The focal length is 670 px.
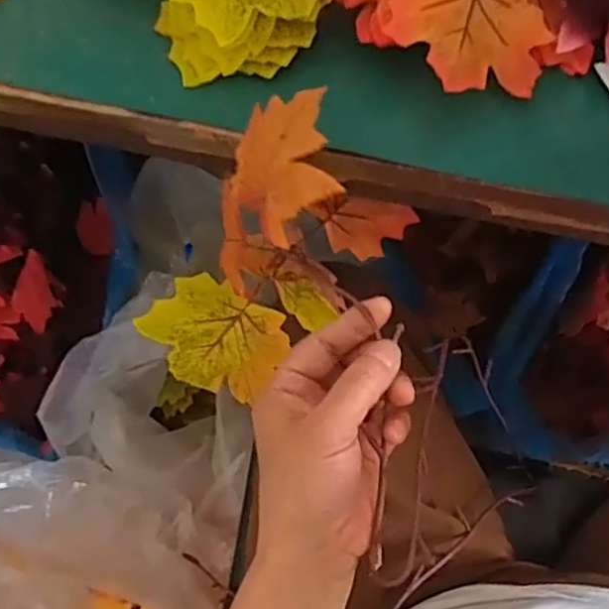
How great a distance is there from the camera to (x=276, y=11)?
0.388m

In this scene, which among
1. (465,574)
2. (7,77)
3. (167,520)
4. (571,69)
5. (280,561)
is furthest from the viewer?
(167,520)

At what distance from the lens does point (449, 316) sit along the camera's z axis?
82.3cm

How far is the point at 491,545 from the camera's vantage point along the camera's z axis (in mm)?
501

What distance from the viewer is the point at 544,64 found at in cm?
38.3

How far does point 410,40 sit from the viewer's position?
1.216ft

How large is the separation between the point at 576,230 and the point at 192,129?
231 millimetres

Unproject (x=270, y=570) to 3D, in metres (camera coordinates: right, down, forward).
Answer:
(-0.015, 0.123, 0.306)

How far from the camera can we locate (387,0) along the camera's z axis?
379 millimetres

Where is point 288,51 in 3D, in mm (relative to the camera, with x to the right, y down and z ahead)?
(-7, -142, 397)

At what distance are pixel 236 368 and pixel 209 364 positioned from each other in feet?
0.056

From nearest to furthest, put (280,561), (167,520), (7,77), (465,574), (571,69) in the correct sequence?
(280,561) < (571,69) < (7,77) < (465,574) < (167,520)

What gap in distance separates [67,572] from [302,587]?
15.36 inches

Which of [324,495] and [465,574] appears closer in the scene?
[324,495]

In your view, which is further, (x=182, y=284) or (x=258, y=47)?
(x=182, y=284)

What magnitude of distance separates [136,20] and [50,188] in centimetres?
56.7

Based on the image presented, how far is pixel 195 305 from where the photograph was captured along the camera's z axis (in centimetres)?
44.7

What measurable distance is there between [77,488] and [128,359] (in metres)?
0.134

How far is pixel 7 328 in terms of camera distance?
0.904m

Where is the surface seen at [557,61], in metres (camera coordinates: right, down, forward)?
(0.146, -0.137, 0.382)

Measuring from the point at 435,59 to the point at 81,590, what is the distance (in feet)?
1.749

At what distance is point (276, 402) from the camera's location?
1.100 ft
